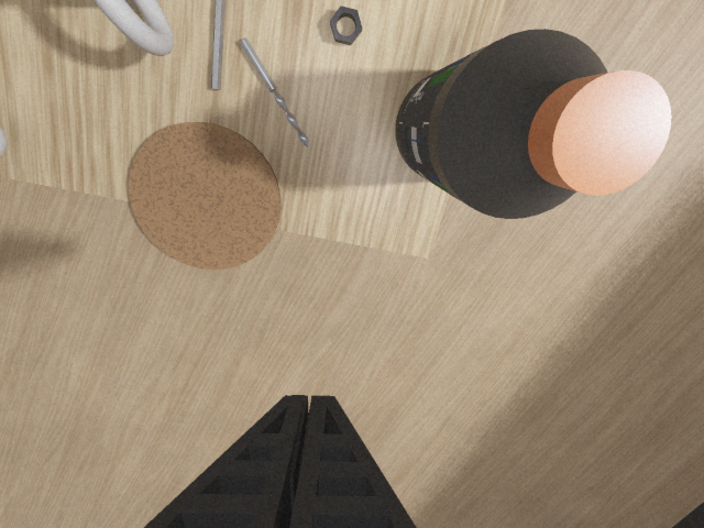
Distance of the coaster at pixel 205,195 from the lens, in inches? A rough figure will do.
9 in
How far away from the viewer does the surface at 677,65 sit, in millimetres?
227 mm
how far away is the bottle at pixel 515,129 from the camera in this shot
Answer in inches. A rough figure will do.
4 in
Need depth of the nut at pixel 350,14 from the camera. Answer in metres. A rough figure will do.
0.20 m
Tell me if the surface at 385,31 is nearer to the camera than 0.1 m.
no
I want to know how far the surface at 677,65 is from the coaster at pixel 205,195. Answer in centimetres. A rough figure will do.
30 cm
